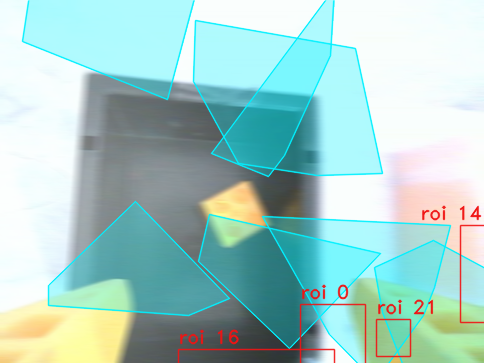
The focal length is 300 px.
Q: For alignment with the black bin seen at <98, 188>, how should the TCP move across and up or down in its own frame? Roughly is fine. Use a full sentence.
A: The horizontal and vertical correction to target the black bin seen at <98, 188> is 7 cm left and 1 cm up.
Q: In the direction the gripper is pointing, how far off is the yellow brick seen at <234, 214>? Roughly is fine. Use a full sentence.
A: The fingertips would draw even with the yellow brick seen at <234, 214> after a forward move of 9 cm.
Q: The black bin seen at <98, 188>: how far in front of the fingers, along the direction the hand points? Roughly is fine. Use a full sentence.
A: In the gripper's forward direction, the gap from the tips to the black bin seen at <98, 188> measures 6 cm.
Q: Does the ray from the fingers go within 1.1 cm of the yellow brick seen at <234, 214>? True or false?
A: False
